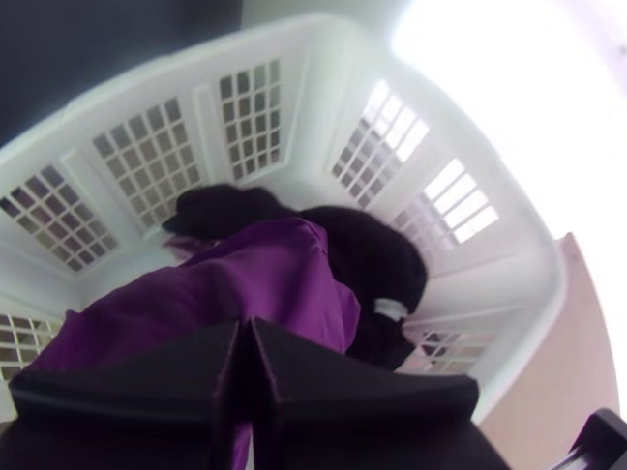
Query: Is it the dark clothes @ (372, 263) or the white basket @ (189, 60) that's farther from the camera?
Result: dark clothes
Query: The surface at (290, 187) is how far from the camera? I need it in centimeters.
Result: 52
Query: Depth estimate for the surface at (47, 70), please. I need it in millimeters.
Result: 485
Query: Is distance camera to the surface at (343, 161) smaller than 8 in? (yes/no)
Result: no
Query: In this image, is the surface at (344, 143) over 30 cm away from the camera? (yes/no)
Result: yes
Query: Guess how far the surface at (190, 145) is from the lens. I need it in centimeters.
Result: 37
